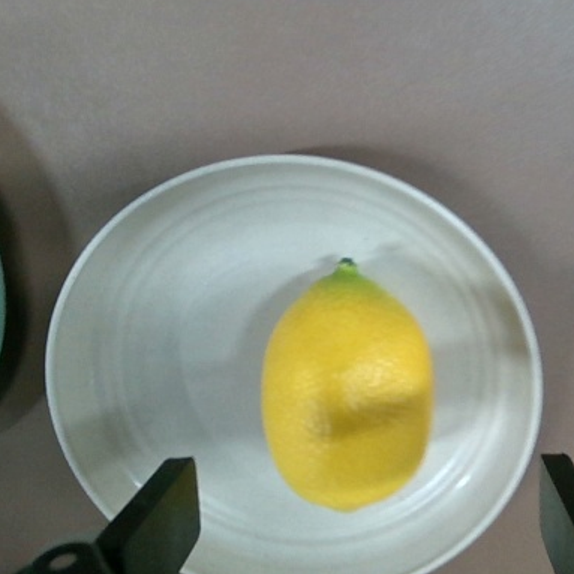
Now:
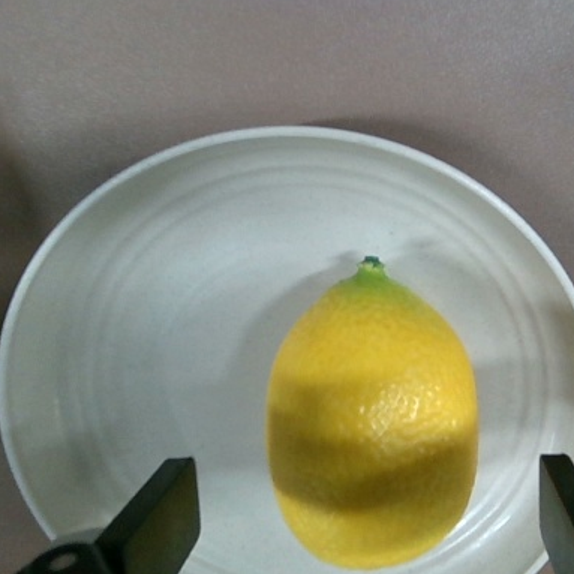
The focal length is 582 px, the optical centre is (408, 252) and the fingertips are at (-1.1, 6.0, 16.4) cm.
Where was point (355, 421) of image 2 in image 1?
[329, 385]
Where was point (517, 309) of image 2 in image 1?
[470, 302]
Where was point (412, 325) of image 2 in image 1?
[377, 311]
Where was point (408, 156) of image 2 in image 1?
[374, 178]
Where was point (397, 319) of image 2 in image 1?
[365, 307]
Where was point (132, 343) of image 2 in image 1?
[154, 332]
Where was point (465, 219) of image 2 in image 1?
[425, 227]
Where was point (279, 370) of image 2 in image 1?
[271, 349]
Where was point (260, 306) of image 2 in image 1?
[258, 299]
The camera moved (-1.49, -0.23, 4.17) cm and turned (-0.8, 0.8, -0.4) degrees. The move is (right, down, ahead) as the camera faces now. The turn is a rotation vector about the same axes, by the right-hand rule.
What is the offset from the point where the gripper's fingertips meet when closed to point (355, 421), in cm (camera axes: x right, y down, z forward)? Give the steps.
Match in image 1: (329, 385)
Lens distortion: small
With the camera's turn undone = (329, 385) rotated by (0.8, -0.8, 0.4) degrees = (320, 376)
Parallax in y = 376 - 421 = -45 px
Pixels from centre = 376 - 252 = 124 px
Depth = (focal length × move down - pixels from centre × move ahead) / parallax = (582 × (-0.23) - 124 × 4.17) / (-45) = (-133.86 - 517.08) / (-45) = -650.94 / (-45) = 14.5 cm
Right of the camera = (x - centre x) × depth / focal length = (355 - 408) × 14.5 / 582 = -1.3 cm
Down from the camera = (y - centre y) × depth / focal length = (421 - 252) × 14.5 / 582 = 4.2 cm
From the fingertips = (right, down, depth) - fingertips = (-1.3, 4.2, 14.5) - (-1.1, 6.0, 16.4) = (-0.2, -1.8, -1.9) cm
Is that point where the fingertips would close? no
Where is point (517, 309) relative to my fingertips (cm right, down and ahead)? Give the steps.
Match in image 1: (470, 302)
Lens distortion: small
With the camera's turn undone = (470, 302) rotated by (0.8, -0.8, 0.4) degrees = (461, 294)
Parallax in x = 461 - 517 = -56 px
Pixels from centre = 461 - 408 = 53 px
Depth = (focal length × move right - pixels from centre × move ahead) / parallax = (582 × (-1.49) - 53 × 4.17) / (-56) = (-867.18 - 221.01) / (-56) = -1088.19 / (-56) = 19.4 cm
Right of the camera = (x - centre x) × depth / focal length = (517 - 408) × 19.4 / 582 = 3.6 cm
Down from the camera = (y - centre y) × depth / focal length = (309 - 252) × 19.4 / 582 = 1.9 cm
From the fingertips = (right, down, depth) - fingertips = (3.6, 1.9, 19.4) - (-1.1, 6.0, 16.4) = (4.7, -4.1, 3.0) cm
Is that point where the fingertips would close? no
